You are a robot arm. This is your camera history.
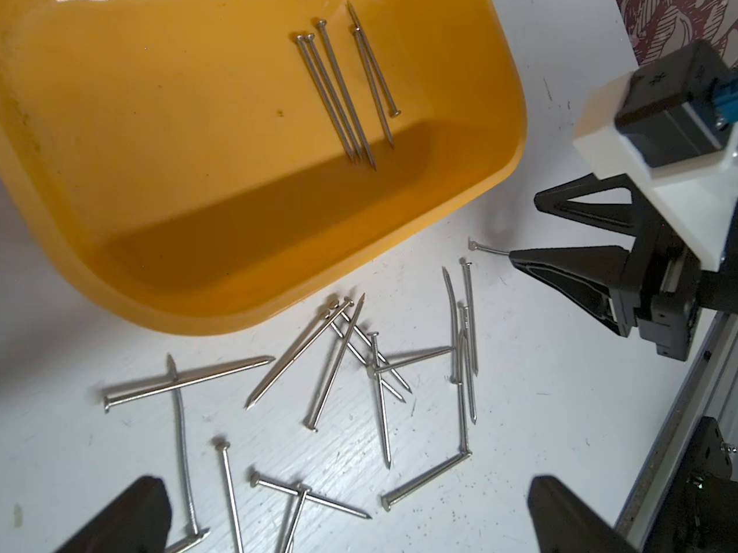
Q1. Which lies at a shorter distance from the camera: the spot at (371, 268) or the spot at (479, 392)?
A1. The spot at (371, 268).

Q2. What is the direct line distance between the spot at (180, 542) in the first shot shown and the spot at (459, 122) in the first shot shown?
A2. 26.1 centimeters.

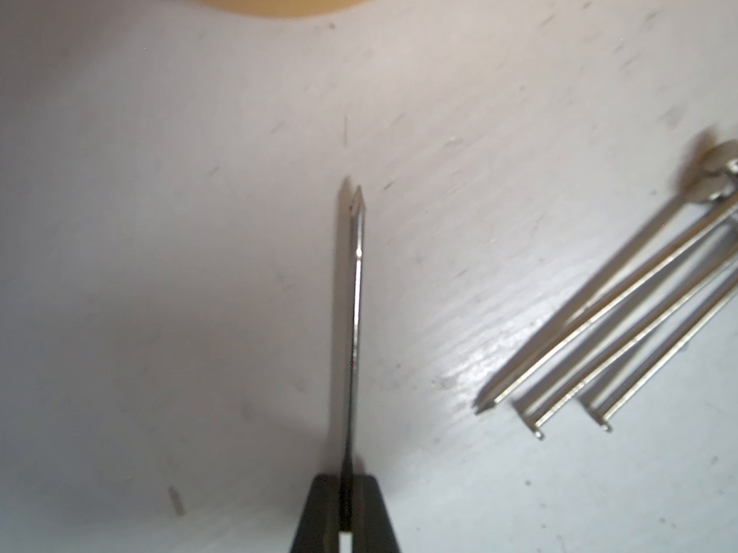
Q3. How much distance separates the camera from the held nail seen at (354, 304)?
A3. 7.3 centimeters.

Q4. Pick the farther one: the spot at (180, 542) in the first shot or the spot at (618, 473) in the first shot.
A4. The spot at (618, 473) in the first shot.

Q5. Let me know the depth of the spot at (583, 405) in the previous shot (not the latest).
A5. 34.5 centimeters.

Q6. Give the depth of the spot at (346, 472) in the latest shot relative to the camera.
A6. 8.1 centimeters.

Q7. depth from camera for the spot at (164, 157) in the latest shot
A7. 6.5 centimeters.

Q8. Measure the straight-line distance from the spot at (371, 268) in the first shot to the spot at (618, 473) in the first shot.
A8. 30.4 centimeters.

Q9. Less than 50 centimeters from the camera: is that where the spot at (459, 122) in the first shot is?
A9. Yes.

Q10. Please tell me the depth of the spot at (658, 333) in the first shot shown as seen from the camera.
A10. 21.6 centimeters.

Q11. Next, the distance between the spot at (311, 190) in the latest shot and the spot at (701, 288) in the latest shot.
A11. 7.7 centimeters.

